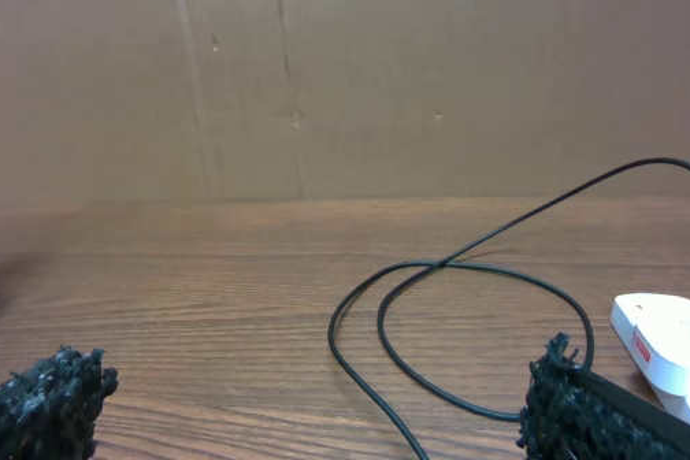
1. Along the approach direction, how far is the socket at column 671, row 344 past the fingertips?
[A] 20.4 inches [B] 5.6 inches [C] 10.7 inches [D] 39.0 inches
B
2. Checking alignment with the socket at column 671, row 344: does the arm go left or right?
[A] right [B] left
A
